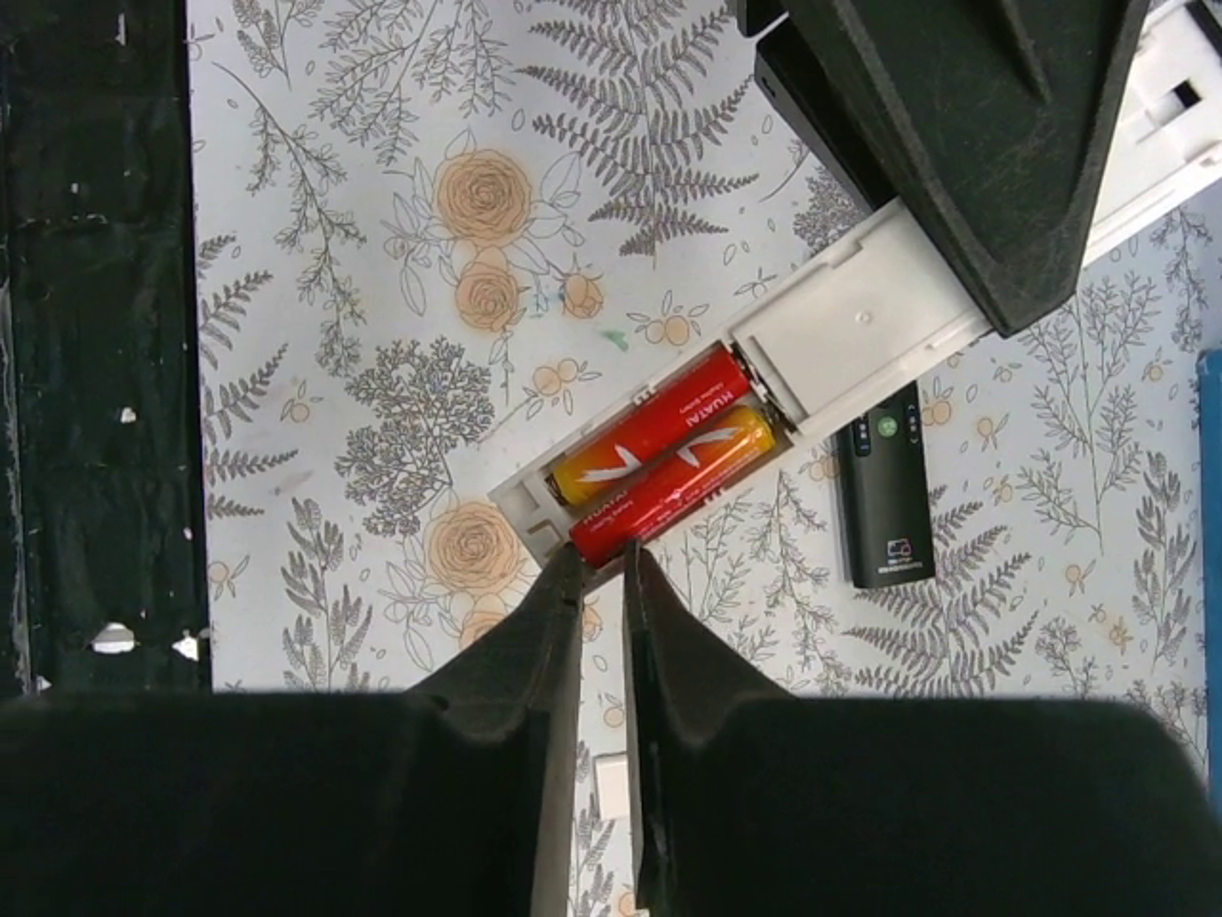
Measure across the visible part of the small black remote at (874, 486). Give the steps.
Actual size ≈ 3.8 cm
Edge pixels: (843, 490), (927, 482)
Apparent size = √((927 - 843)² + (490 - 482)²) = 84 px
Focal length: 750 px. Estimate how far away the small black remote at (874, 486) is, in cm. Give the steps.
Distance from the camera = focal length · actual size / apparent size = 750 · 3.8 / 84 = 33.9 cm
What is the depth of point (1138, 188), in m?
0.124
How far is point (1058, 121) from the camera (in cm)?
11.7
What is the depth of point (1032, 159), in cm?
11.9
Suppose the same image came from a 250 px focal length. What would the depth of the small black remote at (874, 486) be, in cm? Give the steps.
Distance from the camera = focal length · actual size / apparent size = 250 · 3.8 / 84 = 11.3 cm
